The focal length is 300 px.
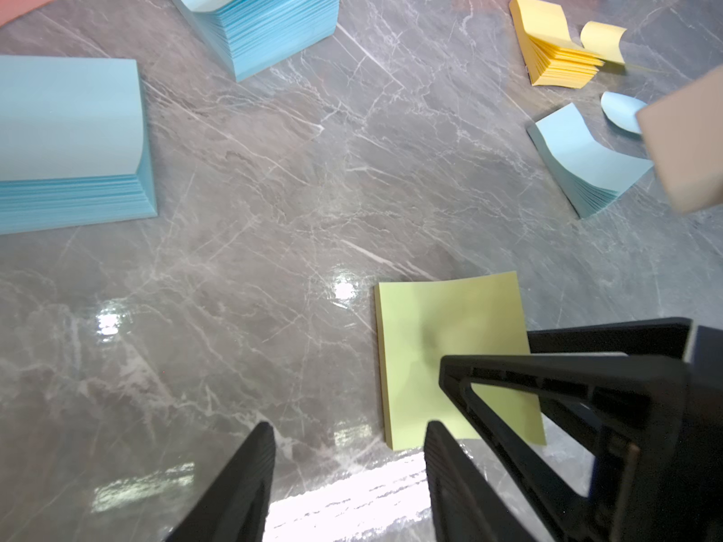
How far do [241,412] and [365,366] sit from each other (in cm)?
6.2

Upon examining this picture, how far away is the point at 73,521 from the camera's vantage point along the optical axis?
0.113m

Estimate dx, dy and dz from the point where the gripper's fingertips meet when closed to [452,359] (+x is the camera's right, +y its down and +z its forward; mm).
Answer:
(43, -12, 40)

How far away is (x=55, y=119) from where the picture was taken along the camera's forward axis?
0.423ft

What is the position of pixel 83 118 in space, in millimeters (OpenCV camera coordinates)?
(-127, -65, 133)

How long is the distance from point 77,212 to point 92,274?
2.5 centimetres

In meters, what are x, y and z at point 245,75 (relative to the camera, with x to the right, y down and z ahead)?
(-0.066, -0.104, 0.169)

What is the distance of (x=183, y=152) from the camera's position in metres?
0.152

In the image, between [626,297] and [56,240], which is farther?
[626,297]

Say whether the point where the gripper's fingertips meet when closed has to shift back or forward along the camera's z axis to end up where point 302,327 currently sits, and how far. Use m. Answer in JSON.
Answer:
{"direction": "forward", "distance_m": 0.058}

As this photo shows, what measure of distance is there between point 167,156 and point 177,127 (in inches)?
0.66

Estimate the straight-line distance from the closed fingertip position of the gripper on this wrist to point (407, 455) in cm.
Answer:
7.9

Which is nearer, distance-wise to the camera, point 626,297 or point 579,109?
point 626,297

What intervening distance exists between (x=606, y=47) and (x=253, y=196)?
1.165 ft

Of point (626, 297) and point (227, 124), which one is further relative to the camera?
point (626, 297)

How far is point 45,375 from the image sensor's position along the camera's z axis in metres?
0.118

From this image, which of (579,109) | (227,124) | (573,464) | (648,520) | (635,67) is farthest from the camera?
(635,67)

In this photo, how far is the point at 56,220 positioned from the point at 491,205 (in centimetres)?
23.5

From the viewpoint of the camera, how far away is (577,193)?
0.746 ft

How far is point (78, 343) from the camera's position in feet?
0.405

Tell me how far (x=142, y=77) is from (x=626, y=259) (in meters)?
0.342

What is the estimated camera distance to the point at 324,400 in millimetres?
150

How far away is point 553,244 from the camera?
0.221 meters

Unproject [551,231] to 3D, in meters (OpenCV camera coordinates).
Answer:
(0.136, -0.026, 0.223)

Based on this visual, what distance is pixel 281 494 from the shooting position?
137mm

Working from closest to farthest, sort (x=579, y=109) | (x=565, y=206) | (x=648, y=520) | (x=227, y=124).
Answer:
(x=648, y=520), (x=227, y=124), (x=565, y=206), (x=579, y=109)

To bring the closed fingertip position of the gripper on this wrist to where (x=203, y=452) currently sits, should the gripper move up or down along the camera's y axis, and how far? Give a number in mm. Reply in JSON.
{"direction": "down", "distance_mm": 25}
